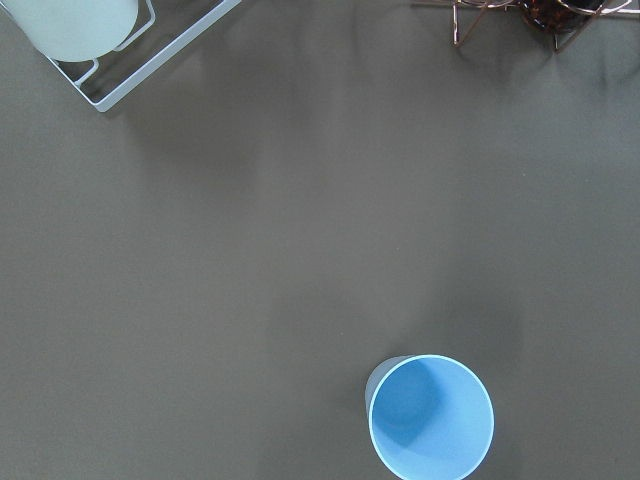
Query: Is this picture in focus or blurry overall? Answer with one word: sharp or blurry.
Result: Sharp
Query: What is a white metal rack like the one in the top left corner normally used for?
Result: Holding or drying dishes
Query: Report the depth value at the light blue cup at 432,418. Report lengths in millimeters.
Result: 342 millimetres
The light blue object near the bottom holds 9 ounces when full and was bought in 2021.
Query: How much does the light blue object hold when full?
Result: It holds 9 ounces when full.
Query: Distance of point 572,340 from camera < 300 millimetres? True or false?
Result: False
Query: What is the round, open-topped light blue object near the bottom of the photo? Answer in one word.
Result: Cup
